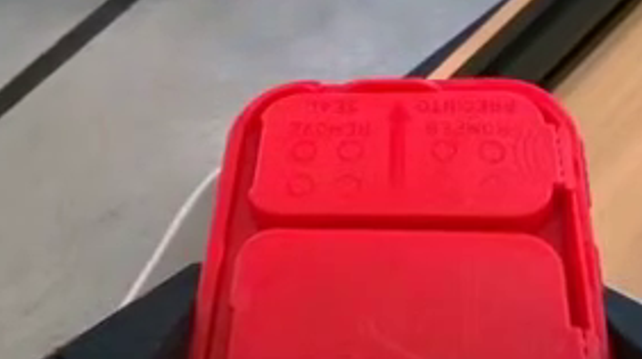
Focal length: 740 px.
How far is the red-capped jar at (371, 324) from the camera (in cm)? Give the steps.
Physical span ~ 4.7 cm
Edge pixels: (194, 324), (604, 324)
Apparent span = 604 - 194 = 410 px
Distance from the camera = focal length * physical span / apparent span = 740 * 4.7 / 410 = 8.5 cm
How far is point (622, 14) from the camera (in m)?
0.247
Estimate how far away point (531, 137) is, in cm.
9.3
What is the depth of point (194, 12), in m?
1.556
